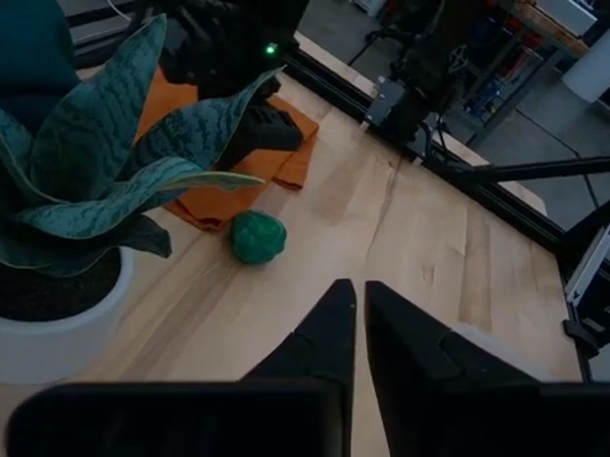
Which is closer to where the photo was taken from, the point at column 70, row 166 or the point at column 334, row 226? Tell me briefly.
Looks like the point at column 70, row 166.
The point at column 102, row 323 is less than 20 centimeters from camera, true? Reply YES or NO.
NO
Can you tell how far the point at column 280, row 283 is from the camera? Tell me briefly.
Roughly 39.8 centimeters from the viewpoint.
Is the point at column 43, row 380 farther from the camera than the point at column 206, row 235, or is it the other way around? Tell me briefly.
The point at column 206, row 235 is farther.
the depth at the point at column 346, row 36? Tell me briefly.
That's 330.0 centimeters.
